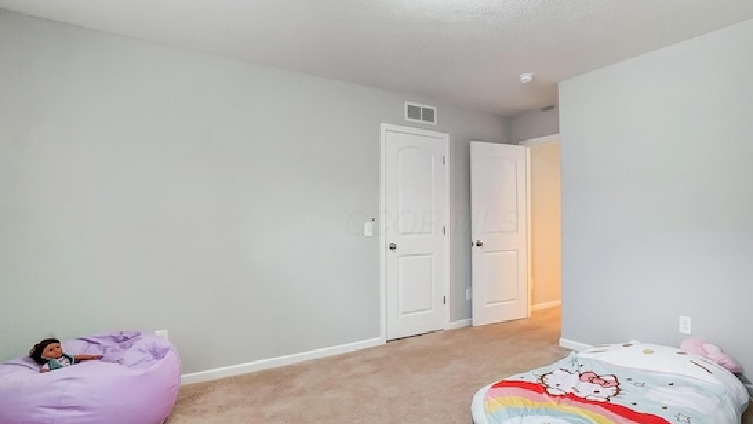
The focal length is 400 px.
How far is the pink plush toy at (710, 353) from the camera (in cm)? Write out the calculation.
Endpoints: (681, 341), (741, 369)
Physical span: about 43.3 cm
Apparent span = sqrt((741 - 681)^2 + (369 - 341)^2) = 66 px
Depth = focal length * physical span / apparent span = 400 * 43.3 / 66 = 262.4 cm
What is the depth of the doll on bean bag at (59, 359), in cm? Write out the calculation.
Endpoints: (39, 370), (102, 355)
Physical span: about 34.8 cm
Apparent span = sqrt((102 - 39)^2 + (370 - 355)^2) = 65 px
Depth = focal length * physical span / apparent span = 400 * 34.8 / 65 = 214.2 cm
